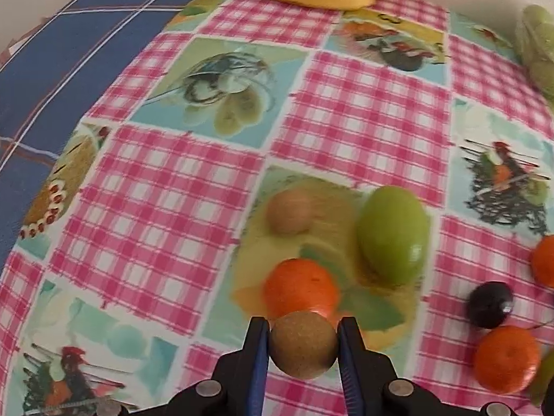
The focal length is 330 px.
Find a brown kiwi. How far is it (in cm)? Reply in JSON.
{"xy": [303, 344], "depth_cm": 10.9}
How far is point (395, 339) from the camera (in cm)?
17.5
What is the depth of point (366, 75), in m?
0.247
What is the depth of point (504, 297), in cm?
16.0
